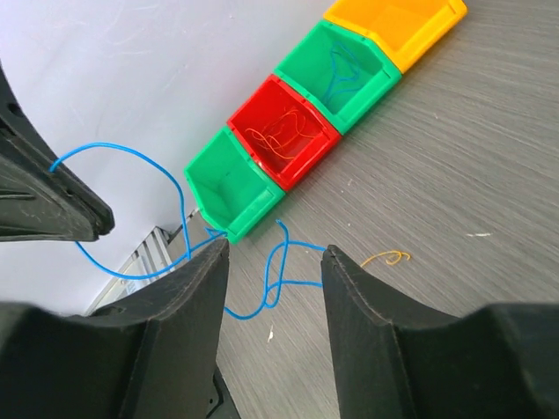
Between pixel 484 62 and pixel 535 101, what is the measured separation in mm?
94

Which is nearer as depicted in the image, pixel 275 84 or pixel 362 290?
pixel 362 290

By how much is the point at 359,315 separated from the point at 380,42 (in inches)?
19.25

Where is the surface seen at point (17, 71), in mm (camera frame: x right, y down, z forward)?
(-384, -202, 499)

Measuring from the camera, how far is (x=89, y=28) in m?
0.510

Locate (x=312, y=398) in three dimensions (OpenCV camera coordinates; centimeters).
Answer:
(3.9, 22.6, 41.0)

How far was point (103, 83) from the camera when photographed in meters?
0.560

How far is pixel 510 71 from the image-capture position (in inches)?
16.84

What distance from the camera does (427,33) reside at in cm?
47.9

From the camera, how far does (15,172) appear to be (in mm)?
170

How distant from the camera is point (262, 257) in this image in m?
0.545

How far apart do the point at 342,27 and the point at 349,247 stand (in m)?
0.339

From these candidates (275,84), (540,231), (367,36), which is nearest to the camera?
(540,231)

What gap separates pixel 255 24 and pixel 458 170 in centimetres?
43.9

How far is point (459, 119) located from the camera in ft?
1.449

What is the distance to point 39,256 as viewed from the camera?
66.9 cm

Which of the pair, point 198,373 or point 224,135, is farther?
point 224,135

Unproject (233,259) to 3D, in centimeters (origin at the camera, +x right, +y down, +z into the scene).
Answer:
(-7.7, 8.4, 58.1)

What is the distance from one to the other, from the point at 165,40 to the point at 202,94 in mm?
112

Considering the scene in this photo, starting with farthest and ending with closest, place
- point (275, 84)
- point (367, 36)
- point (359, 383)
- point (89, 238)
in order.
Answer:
point (275, 84) > point (367, 36) > point (89, 238) > point (359, 383)

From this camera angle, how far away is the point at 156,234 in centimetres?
74.9

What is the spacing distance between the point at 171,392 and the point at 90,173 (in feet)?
2.146

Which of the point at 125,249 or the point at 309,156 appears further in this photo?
the point at 125,249
